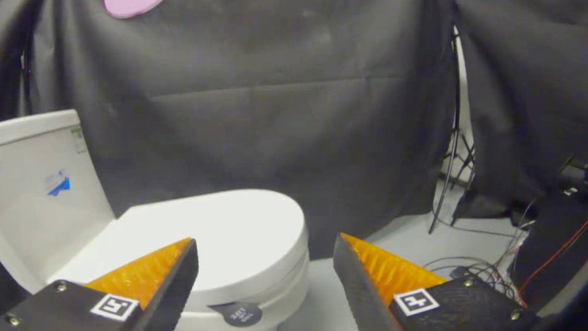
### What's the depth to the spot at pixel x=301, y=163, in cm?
79.2 cm.

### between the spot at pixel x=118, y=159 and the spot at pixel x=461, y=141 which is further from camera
The spot at pixel x=461, y=141.

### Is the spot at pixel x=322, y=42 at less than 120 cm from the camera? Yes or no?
Yes.

